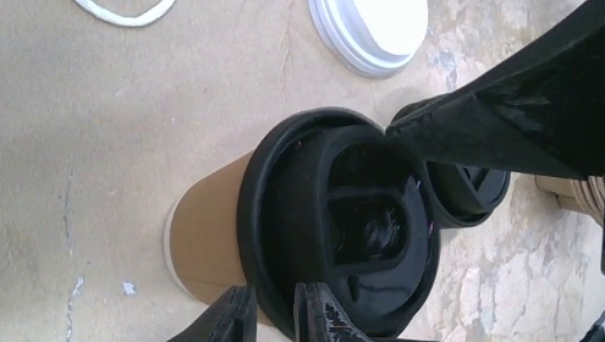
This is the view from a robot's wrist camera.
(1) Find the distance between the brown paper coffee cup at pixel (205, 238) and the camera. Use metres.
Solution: ~0.200 m.
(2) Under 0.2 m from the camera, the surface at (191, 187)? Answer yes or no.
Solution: No.
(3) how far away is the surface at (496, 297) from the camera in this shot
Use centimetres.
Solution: ~40.2 cm.
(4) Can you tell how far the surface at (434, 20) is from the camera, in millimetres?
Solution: ~395 mm.
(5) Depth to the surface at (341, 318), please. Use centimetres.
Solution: ~11.2 cm.
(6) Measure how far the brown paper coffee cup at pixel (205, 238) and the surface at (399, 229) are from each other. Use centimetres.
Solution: ~7.3 cm.
